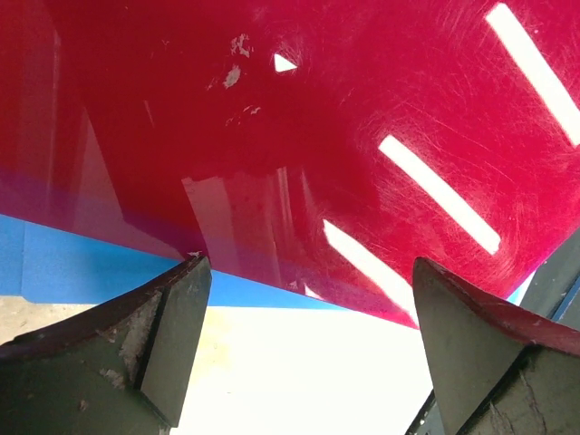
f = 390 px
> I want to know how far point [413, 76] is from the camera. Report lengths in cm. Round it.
14
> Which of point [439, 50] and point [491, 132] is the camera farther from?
point [491, 132]
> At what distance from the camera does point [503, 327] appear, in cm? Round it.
8
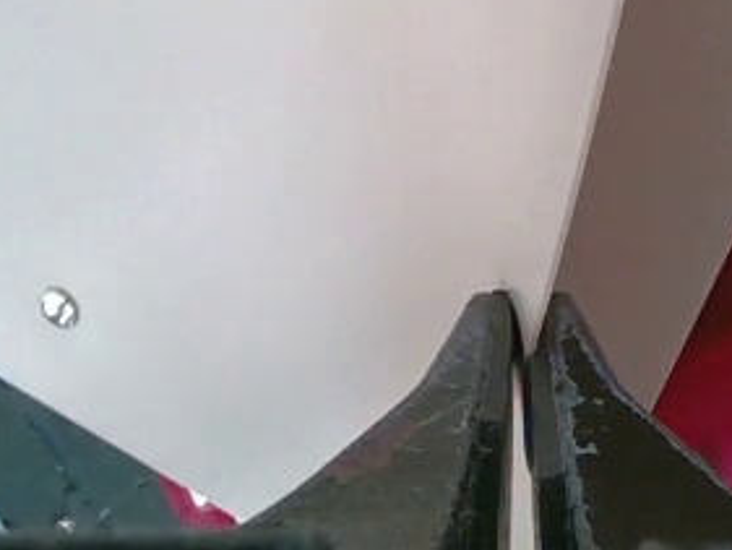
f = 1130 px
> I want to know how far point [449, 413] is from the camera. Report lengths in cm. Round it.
10
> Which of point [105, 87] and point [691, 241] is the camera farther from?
point [105, 87]
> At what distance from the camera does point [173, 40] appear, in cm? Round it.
18
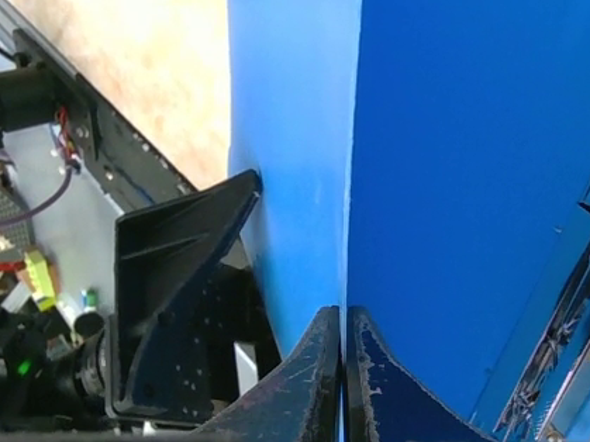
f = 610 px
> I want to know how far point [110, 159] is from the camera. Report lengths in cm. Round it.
65
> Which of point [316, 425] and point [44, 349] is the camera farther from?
point [44, 349]
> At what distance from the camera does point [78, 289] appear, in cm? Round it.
98
